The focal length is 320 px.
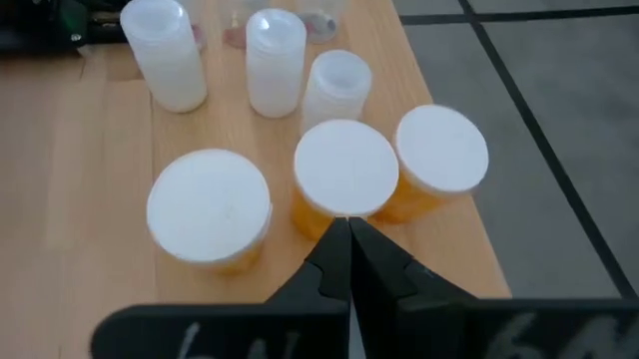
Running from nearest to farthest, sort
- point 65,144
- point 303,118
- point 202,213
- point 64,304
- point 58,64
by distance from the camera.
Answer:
point 202,213 → point 303,118 → point 64,304 → point 65,144 → point 58,64

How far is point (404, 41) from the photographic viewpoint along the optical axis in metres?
0.257

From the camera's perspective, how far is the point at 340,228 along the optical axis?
0.322 feet

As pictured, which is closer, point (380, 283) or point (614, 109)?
point (380, 283)

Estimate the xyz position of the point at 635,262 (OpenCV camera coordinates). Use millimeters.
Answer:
(1239, 323, 1244)

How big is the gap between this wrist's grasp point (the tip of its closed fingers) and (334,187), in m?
0.028

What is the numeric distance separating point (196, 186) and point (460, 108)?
1.464 meters

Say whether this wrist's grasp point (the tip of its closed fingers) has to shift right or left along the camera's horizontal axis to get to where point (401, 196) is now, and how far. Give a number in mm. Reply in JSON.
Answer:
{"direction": "right", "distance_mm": 32}

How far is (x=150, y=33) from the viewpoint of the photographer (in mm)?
159

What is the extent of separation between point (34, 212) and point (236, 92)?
0.818 feet

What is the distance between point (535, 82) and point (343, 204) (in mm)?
1804

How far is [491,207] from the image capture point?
1.224 m

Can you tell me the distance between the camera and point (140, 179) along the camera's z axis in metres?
0.333

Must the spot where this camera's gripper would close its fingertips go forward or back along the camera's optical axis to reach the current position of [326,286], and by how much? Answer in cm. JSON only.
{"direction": "back", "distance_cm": 4.6}

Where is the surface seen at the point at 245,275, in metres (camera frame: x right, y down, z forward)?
(-0.038, 0.051, 0.172)

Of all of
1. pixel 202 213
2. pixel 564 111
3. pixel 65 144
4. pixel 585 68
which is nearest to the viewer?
pixel 202 213

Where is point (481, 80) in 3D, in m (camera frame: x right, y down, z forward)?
(0.759, -0.459, 1.475)

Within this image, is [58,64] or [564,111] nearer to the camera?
[58,64]

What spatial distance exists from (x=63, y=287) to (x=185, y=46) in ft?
0.837

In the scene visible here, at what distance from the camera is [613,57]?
1.689 metres

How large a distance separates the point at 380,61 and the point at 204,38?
0.434ft

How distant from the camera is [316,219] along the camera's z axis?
0.149 metres

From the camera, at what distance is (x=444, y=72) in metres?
1.459

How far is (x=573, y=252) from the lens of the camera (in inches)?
47.95

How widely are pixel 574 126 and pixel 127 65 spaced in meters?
1.775

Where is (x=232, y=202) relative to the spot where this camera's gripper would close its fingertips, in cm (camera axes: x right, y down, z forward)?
(-4.3, -1.0, 1.5)

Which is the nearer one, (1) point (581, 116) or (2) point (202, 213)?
(2) point (202, 213)
